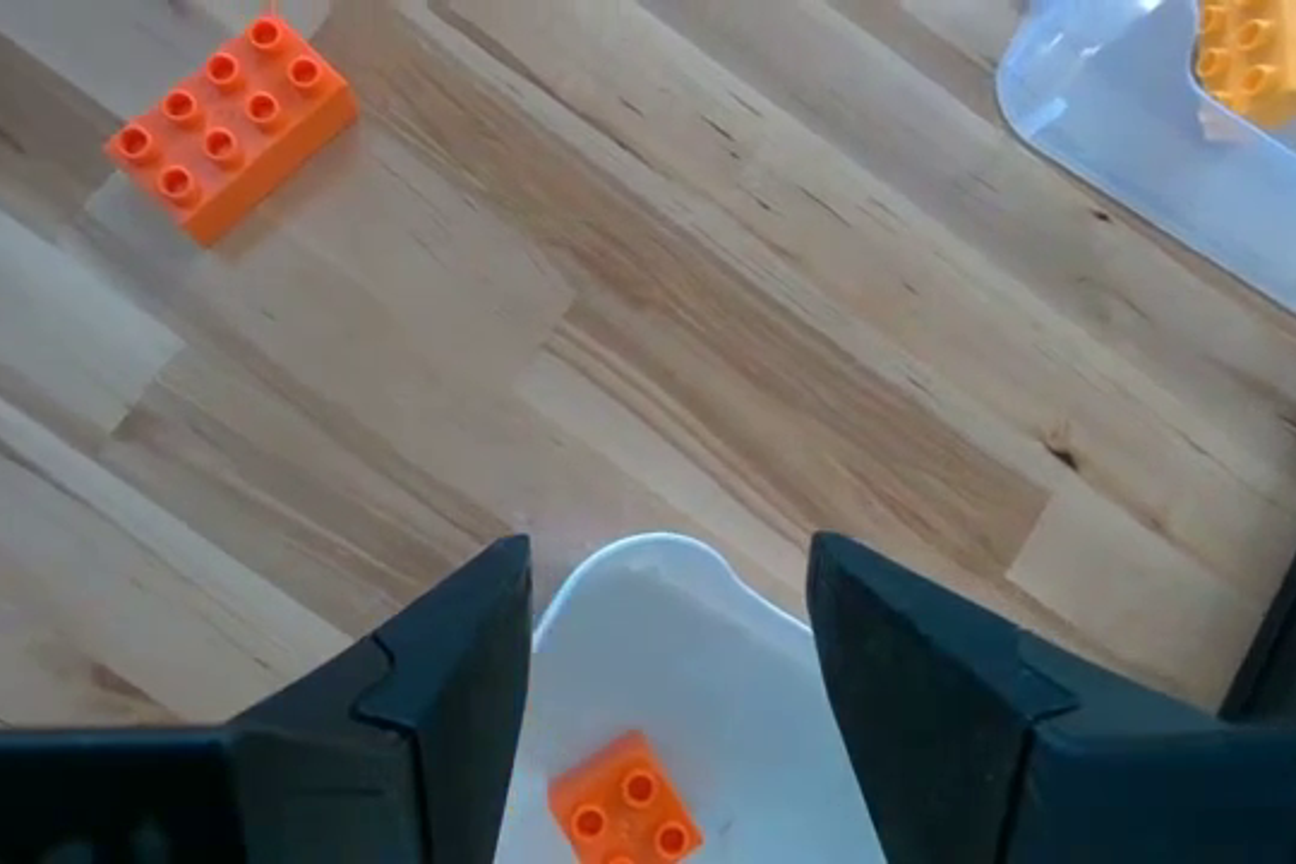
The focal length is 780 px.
Prompt: Find the distance between the yellow-orange block at (1266, 63) and the camera. Roughly is fine.
Response: 257 millimetres

Prompt: Next: overall length of the orange block at (214, 147). Roughly is fine.
Response: 62 millimetres

Prompt: Estimate the distance between the camera and the orange block at (214, 147). Roughly is fine.
Response: 220 millimetres

